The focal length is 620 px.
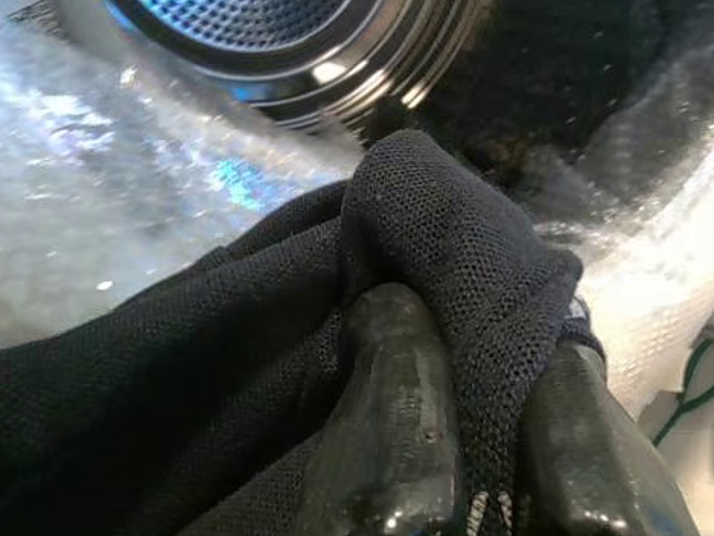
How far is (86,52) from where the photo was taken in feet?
0.681

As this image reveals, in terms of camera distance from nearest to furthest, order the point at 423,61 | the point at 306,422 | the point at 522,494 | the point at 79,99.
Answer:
the point at 522,494 → the point at 306,422 → the point at 79,99 → the point at 423,61

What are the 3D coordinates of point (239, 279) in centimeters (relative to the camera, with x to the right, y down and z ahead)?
(-1.9, 0.2, 10.1)

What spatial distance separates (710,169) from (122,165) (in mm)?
266

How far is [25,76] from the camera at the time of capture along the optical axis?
0.650ft

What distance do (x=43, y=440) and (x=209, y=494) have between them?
27 millimetres

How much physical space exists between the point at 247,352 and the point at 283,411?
12 mm

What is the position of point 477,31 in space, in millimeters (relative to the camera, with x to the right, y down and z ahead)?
(143, -280, 712)

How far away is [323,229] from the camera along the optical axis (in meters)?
0.103

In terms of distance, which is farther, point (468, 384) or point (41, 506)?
point (41, 506)

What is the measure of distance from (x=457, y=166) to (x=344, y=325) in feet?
0.104

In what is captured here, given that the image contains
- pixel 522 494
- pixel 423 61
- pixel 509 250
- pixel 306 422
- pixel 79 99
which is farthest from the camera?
pixel 423 61

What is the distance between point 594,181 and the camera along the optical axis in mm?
336

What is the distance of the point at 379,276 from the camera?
0.310 ft

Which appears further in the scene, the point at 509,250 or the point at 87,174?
the point at 87,174

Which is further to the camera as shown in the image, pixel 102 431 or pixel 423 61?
pixel 423 61

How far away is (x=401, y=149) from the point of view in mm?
97

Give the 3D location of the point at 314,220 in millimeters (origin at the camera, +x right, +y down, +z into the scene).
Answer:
(-8, -9, 114)

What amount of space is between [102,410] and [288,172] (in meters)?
0.147

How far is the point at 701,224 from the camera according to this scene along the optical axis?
0.949 feet

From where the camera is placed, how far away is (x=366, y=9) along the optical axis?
76.5 centimetres

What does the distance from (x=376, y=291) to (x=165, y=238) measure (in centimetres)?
14.3

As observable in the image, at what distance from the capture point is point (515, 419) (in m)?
0.065
